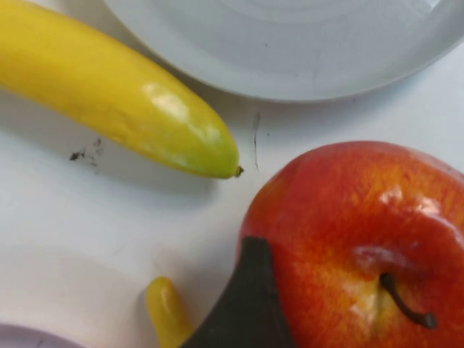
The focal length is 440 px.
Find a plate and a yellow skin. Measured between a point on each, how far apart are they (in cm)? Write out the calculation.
Plate: at (276, 50), depth ≈ 18.8 cm
Yellow skin: at (60, 63), depth ≈ 16.0 cm
Difference in the image plane ≈ 8.2 cm
Depth difference = 18.8 − 16.0 = 2.8 cm
Straight-line distance = √(difference in the image plane² + depth difference²) = √(8.2² + 2.8²) = 8.7 cm
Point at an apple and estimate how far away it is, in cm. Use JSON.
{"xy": [359, 219], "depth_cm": 11.0}
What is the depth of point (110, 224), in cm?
19.9
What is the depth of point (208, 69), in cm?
18.3
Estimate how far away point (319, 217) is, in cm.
11.2
